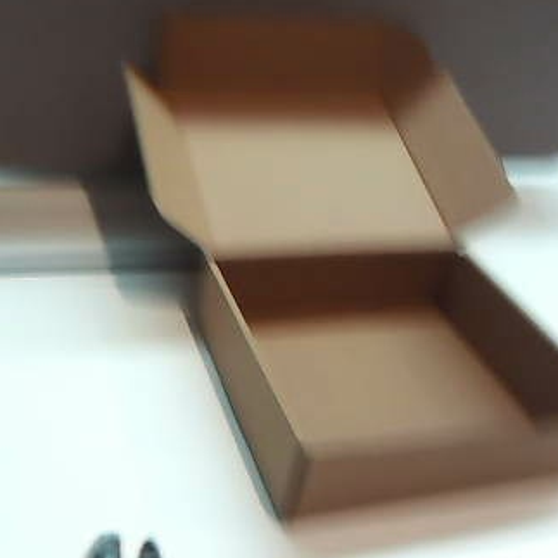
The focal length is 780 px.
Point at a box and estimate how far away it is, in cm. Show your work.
Location: (322, 159)
Edge pixels: (199, 317), (509, 184)
Span in pixels = √((509 - 199)² + (317 - 184)²) = 337 px
Actual span ≈ 26.2 cm
Distance from the camera = focal length · actual span / span in pixels = 780 · 26.2 / 337 = 60.6 cm
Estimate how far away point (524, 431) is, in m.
0.439
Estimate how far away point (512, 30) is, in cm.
72.3
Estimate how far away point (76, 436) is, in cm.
46.9
